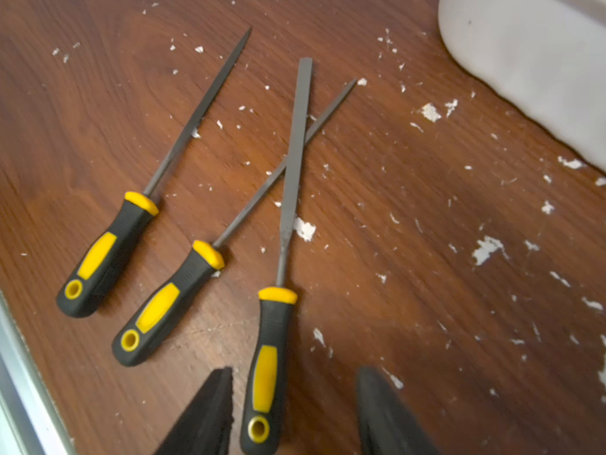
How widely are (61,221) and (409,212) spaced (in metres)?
0.196

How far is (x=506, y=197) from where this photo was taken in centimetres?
14.6

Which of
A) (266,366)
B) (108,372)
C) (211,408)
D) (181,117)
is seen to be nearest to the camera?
(211,408)

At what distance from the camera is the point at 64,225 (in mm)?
163

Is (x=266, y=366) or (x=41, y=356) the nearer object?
(x=266, y=366)

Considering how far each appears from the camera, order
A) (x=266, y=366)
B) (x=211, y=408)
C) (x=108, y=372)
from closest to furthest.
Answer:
(x=211, y=408), (x=266, y=366), (x=108, y=372)

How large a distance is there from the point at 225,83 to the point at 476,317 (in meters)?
0.177

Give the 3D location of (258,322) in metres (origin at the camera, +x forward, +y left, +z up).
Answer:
(0.140, 0.022, -0.042)

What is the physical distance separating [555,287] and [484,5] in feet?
0.374

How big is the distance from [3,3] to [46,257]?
8.77 inches

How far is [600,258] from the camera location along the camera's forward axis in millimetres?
136

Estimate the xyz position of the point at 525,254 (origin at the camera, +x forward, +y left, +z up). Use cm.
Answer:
(13.9, -9.7, -1.1)

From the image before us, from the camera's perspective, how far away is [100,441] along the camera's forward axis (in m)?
0.134

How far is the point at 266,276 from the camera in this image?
0.476 feet

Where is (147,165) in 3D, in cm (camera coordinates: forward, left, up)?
(16.8, 9.3, 3.5)

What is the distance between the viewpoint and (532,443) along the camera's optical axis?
4.80 inches

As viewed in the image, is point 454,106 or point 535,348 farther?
point 454,106

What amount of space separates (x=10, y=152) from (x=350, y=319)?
23.7 centimetres

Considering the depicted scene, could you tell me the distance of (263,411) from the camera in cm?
11.5

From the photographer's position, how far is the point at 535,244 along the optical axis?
0.140m

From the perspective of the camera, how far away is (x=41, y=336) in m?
0.148

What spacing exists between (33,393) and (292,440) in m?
0.134

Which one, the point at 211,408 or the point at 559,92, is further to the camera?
the point at 559,92
